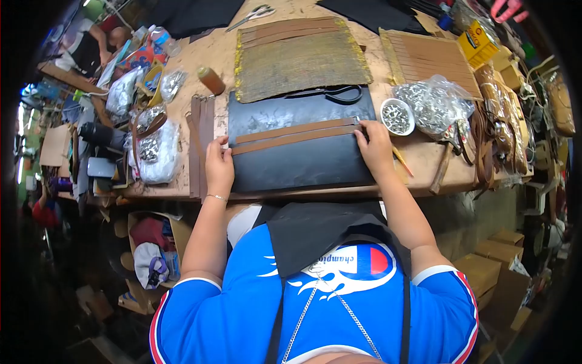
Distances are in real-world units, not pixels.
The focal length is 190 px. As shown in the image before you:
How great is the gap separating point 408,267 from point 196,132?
0.607 meters

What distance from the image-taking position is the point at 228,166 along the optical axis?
1.336 feet

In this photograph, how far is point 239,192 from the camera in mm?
483

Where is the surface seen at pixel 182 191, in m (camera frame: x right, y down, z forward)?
(-0.345, 0.035, 0.493)

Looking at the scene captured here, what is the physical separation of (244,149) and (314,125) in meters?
0.191

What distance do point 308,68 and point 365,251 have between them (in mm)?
468

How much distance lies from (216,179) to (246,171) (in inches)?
3.82

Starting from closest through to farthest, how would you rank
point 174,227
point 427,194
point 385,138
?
point 385,138 → point 427,194 → point 174,227

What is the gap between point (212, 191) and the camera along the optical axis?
384mm

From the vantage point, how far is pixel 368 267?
0.709ft

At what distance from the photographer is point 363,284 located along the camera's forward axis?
19.7 centimetres

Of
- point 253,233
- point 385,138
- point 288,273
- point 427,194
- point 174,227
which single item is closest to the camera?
point 288,273

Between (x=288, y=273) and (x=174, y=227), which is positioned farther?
(x=174, y=227)

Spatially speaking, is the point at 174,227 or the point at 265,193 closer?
the point at 265,193

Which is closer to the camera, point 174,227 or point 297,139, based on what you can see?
point 297,139

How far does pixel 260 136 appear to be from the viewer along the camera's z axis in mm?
468

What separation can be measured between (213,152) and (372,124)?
1.213 feet

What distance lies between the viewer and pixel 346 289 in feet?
0.646

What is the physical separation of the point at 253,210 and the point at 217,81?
0.393 meters

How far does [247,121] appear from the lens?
1.547 feet

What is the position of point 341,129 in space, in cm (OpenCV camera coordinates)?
(11.6, -12.8, 45.4)

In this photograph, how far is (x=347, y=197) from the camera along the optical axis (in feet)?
1.567

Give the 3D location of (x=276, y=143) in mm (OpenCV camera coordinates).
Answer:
(-50, -92, 463)
